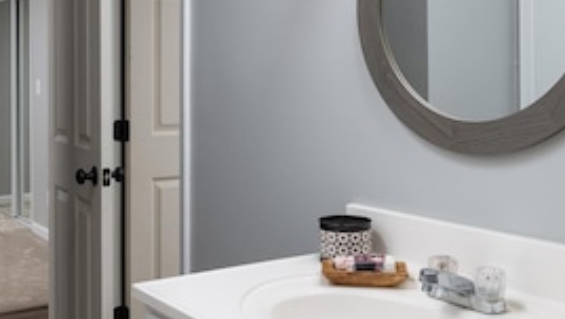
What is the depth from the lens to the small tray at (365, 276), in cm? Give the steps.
Edge pixels: (321, 273), (408, 275)
Physical span across the view ≈ 16.2 cm
Span in pixels = √((408 − 321)² + (275 − 273)²) = 87 px
Focal length ≈ 720 px
Depth = focal length × physical span ÷ span in pixels = 720 × 16.2 ÷ 87 = 134.1 cm
